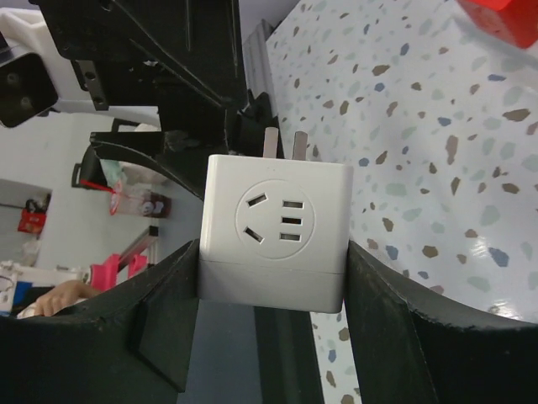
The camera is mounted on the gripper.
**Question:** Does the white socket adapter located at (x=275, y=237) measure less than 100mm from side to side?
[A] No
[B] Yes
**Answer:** [B]

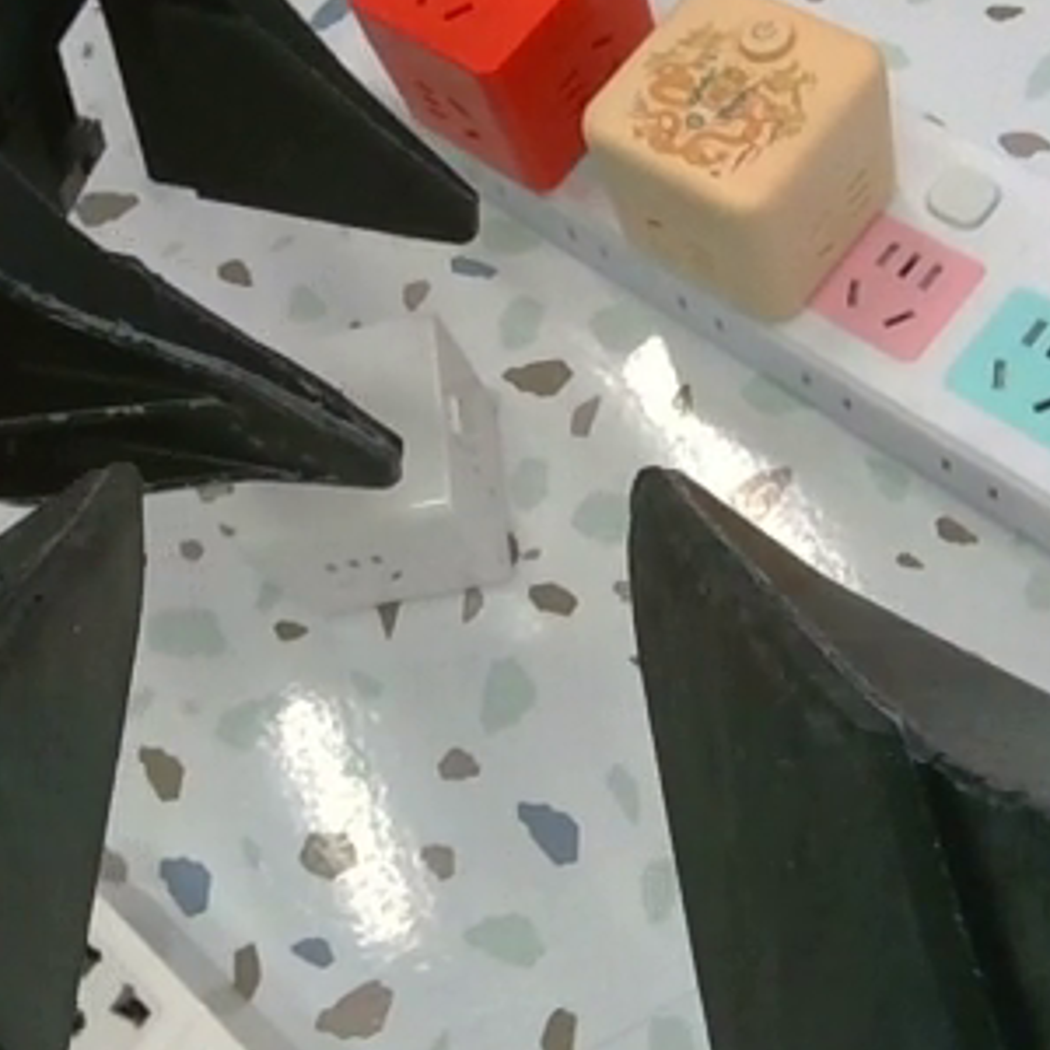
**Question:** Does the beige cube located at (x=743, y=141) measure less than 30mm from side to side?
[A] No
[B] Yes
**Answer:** [A]

